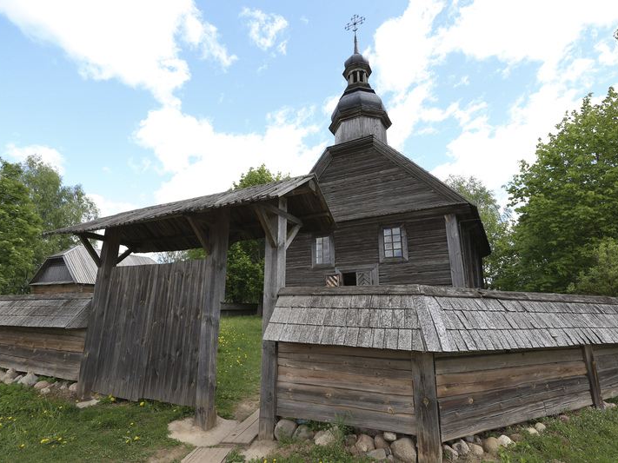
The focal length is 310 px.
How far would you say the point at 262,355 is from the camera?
529 centimetres

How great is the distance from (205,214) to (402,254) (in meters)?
8.12

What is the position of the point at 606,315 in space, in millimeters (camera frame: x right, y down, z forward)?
(5830, 1648, 5801)

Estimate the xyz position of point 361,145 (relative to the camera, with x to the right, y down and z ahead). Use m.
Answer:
(2.31, -3.77, 13.40)

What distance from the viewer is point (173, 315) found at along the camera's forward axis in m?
6.37

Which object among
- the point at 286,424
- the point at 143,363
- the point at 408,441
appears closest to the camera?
the point at 408,441

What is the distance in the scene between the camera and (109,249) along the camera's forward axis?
304 inches

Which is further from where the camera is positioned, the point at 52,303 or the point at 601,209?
the point at 601,209

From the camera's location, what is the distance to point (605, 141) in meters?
13.0

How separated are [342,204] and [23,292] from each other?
31788 mm

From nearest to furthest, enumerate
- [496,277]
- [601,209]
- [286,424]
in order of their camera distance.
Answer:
[286,424] < [601,209] < [496,277]

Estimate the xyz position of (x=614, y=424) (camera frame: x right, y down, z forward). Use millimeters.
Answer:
(4681, 2954, 4535)

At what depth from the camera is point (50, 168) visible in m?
29.7

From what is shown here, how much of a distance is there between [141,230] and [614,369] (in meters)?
11.0

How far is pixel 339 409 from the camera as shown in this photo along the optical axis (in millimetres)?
4452

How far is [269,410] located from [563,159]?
17.2 metres

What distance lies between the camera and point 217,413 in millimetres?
6145

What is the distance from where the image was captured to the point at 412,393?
158 inches

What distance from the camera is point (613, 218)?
40.3 ft

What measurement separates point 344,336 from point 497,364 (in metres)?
2.39

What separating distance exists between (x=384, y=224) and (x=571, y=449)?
362 inches

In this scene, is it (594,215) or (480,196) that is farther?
(480,196)
